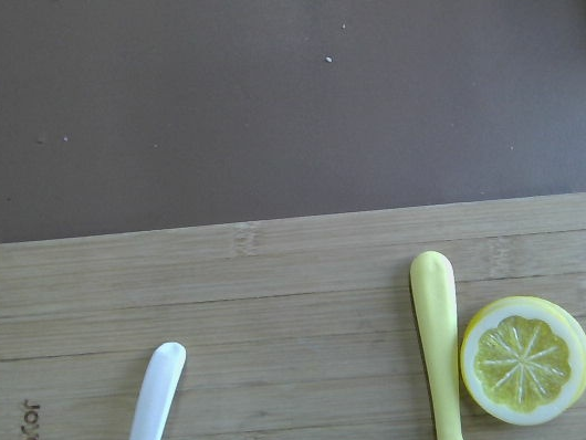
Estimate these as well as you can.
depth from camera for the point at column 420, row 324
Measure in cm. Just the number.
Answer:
26.1
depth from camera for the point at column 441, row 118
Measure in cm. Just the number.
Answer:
30.4
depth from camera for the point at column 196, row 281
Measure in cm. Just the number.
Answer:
27.7
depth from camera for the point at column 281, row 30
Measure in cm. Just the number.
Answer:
31.8
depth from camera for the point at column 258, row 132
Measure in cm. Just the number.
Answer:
30.7
